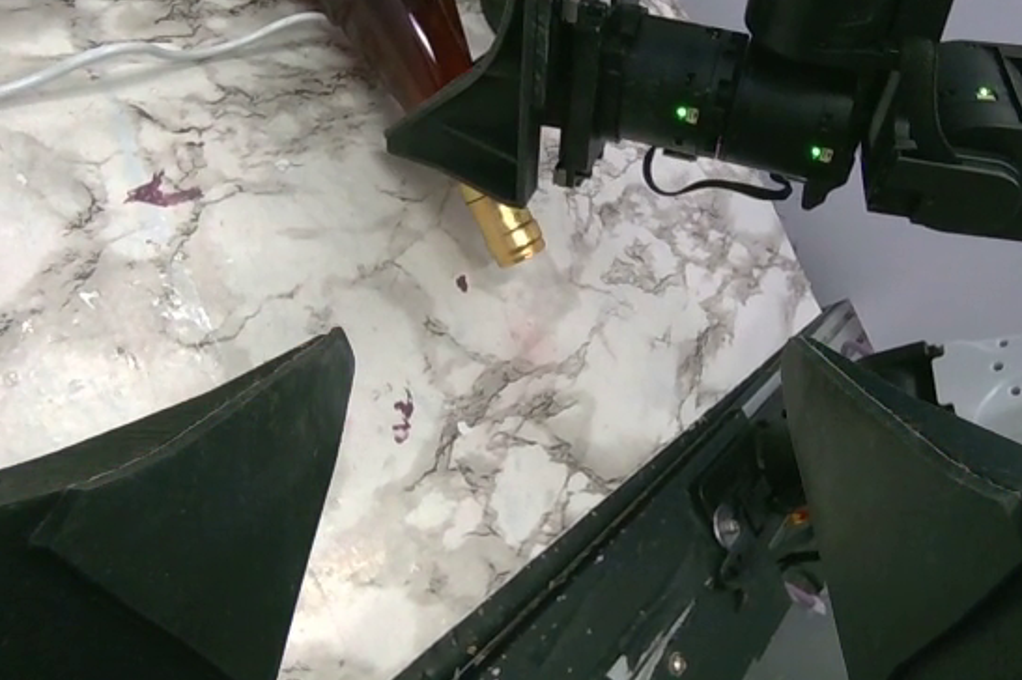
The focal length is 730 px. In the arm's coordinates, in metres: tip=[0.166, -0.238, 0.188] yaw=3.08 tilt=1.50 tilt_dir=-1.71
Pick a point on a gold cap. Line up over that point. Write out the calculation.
Gold cap: at (511, 232)
Going straight down, the gripper lands at: (195, 514)
Offset right in the picture ≈ 0.096 m
Offset up in the picture ≈ 0.153 m
Picture right, in the arm's axes = (cos(yaw), sin(yaw)) = (cos(3.08), sin(3.08)) = (-0.998, 0.062)
Picture up, in the arm's axes = (-sin(yaw), cos(yaw)) = (-0.062, -0.998)
Move = offset right * picture right + offset up * picture up = 0.096 * (-0.998, 0.062) + 0.153 * (-0.062, -0.998) = (-0.105, -0.147) m
Target = tip + move = (0.166, -0.238) + (-0.105, -0.147) = (0.061, -0.385) m
Length of the move = sqrt((-0.105)^2 + (-0.147)^2) = 0.181 m
Lined up already (within 0.02 m)? 0.181 >= 0.02, so no
